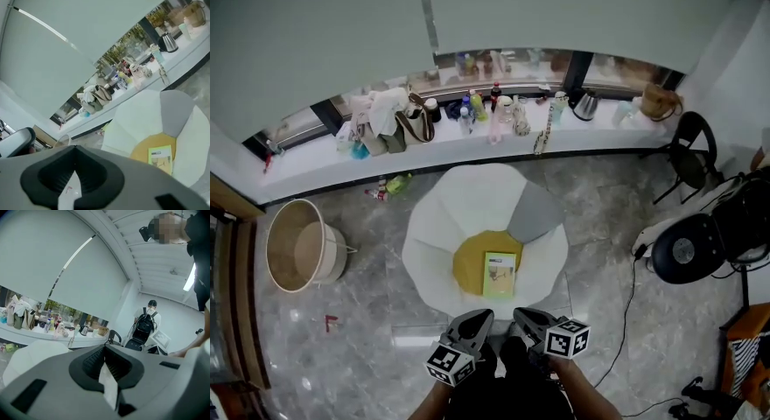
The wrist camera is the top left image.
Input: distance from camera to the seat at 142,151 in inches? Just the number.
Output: 26.5
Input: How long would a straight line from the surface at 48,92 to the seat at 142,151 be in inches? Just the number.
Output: 64.6
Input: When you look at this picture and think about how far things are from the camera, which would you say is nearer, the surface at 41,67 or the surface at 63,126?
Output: surface at 41,67
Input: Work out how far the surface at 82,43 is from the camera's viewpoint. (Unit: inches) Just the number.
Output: 35.9
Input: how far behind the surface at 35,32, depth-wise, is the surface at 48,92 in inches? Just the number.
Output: 25.1
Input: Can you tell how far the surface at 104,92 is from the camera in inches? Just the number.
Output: 45.4
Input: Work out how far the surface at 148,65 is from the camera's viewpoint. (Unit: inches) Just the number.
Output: 43.5
